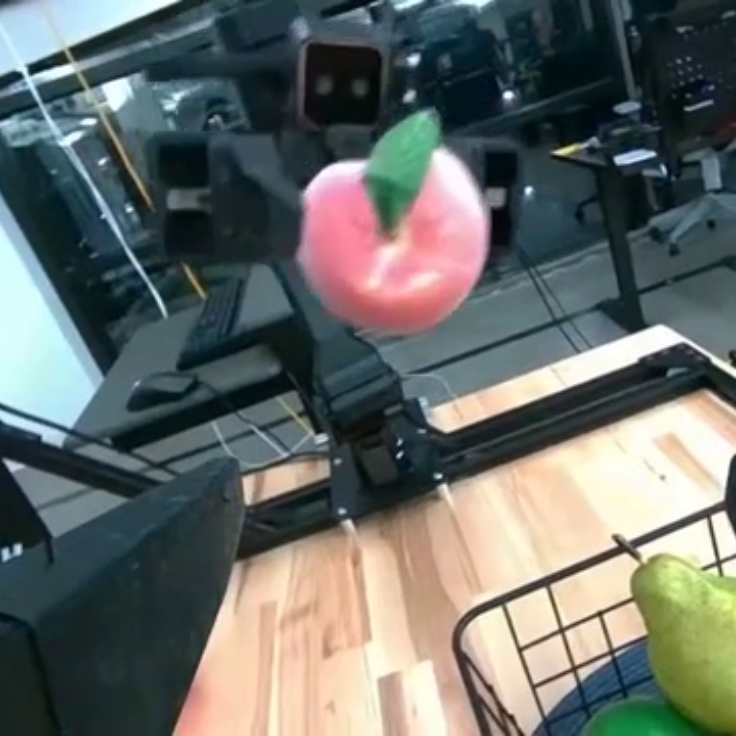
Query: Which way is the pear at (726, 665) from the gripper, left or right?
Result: right
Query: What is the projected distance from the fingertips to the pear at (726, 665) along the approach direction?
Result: approx. 150 millimeters
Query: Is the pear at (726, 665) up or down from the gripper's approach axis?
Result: down
